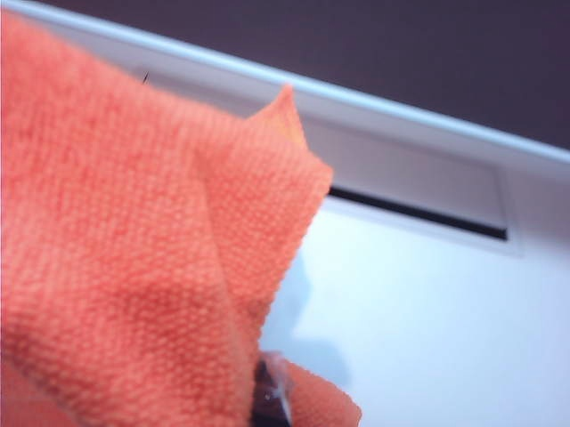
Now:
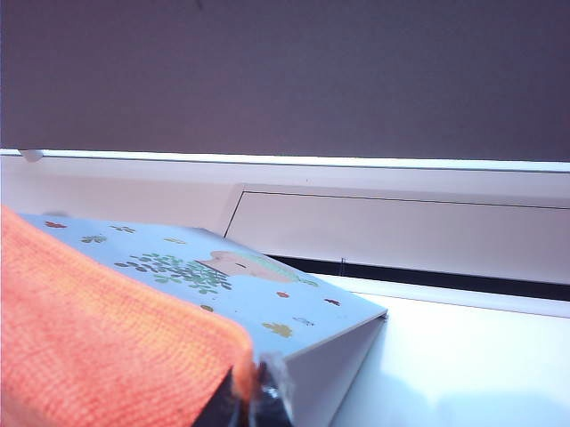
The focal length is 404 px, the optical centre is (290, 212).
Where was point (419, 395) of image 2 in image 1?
[310, 282]
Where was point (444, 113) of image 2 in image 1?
[370, 43]
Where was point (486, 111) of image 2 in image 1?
[403, 51]
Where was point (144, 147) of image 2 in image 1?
out of view
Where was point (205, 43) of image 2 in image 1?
out of view
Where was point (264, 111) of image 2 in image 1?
out of view
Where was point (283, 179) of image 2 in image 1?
[196, 70]
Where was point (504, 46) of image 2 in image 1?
out of view
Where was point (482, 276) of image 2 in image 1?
[370, 194]
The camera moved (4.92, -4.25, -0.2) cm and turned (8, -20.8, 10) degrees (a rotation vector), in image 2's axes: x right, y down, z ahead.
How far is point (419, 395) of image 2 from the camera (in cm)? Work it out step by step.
In image 1: (310, 282)
Lens distortion: small
Corrected for the turn = (310, 282) rotated by (-8, 20.8, -10) degrees = (490, 333)
Shift in x = 490 - 419 = 71 px
Pixels from centre = 490 - 290 = 200 px
Depth = (focal length * move right - pixels from centre * move ahead) / shift = (404 * 4.92 - 200 * (-0.2)) / 71 = (1987.68 - (-40)) / 71 = 2027.68 / 71 = 28.6 cm
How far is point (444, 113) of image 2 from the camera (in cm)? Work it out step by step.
In image 1: (370, 43)
Lens distortion: small
Corrected for the turn = (370, 43) rotated by (-8, 20.8, -10) degrees = (502, 63)
Shift in x = 502 - 444 = 58 px
Pixels from centre = 502 - 290 = 212 px
Depth = (focal length * move right - pixels from centre * move ahead) / shift = (404 * 4.92 - 212 * (-0.2)) / 58 = (1987.68 - (-42.4)) / 58 = 2030.08 / 58 = 35.0 cm
